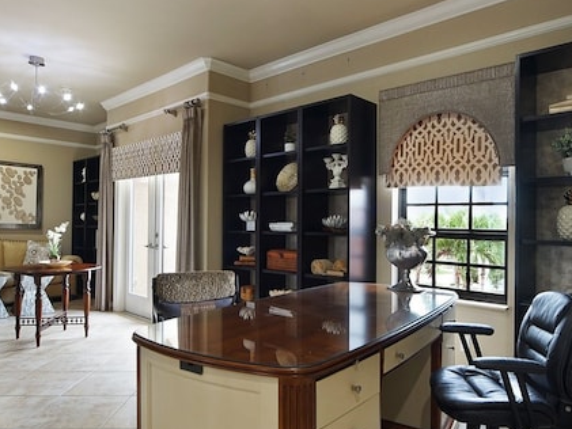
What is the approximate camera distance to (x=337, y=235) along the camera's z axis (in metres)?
3.73

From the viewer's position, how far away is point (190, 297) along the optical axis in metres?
2.49

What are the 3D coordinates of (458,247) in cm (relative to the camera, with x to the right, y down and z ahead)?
(140, 27, 328)

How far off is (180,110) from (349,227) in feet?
8.82

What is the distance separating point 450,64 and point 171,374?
3.00 m

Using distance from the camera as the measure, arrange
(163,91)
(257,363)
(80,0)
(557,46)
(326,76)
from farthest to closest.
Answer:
(163,91) → (326,76) → (80,0) → (557,46) → (257,363)

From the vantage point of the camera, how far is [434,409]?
2.31 m

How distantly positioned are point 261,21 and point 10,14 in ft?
6.85

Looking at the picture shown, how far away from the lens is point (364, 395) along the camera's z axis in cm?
148

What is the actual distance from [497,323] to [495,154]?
4.06 feet

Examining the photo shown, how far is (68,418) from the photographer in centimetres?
286

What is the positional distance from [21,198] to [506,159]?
718cm

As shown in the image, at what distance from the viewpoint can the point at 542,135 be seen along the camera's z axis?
8.88ft

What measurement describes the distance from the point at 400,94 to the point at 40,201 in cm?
632

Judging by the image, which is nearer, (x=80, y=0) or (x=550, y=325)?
(x=550, y=325)

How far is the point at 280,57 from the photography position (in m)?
4.47

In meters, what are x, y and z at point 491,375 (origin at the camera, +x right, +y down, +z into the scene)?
(1.04, 0.82, 2.04)

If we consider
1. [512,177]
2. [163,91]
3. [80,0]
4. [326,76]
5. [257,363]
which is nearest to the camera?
[257,363]

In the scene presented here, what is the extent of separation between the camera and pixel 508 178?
2.96 metres

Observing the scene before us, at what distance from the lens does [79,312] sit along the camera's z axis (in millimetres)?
6107

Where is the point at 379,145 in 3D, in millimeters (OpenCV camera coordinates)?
(850, -614, 3694)

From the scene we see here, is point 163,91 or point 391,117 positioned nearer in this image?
point 391,117

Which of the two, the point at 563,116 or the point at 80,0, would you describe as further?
the point at 80,0
